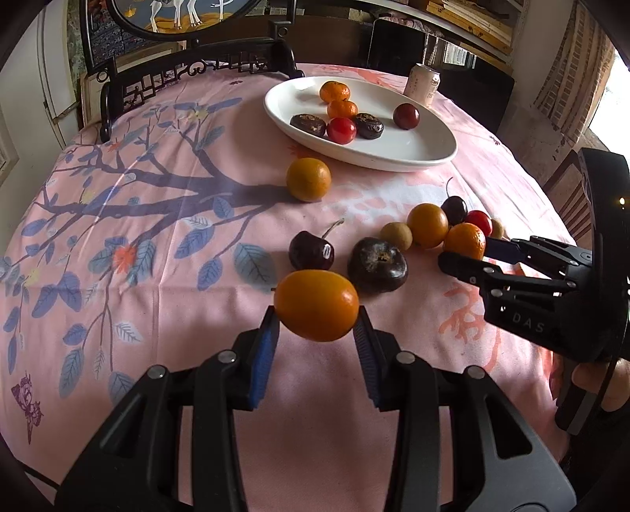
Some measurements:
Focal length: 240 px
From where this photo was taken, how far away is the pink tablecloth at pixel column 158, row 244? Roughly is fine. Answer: Approx. 16 cm
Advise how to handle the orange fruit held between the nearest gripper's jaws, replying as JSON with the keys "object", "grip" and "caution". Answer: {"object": "orange fruit", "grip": "hold it gently from both sides around its middle", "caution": "avoid squeezing hard, as the fruit could bruise or slip out"}
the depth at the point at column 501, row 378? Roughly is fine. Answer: Approx. 13 cm
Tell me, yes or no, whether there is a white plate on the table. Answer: Yes, there is.
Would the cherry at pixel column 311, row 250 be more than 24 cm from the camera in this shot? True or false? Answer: False
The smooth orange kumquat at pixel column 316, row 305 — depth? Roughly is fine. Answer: Approx. 10 cm
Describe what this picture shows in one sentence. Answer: A black gripper holds an orange fruit above a table with a pink, branch-patterned cloth, where more small fruits lie around and on a white plate, and a second black gripper reaches in from the right.
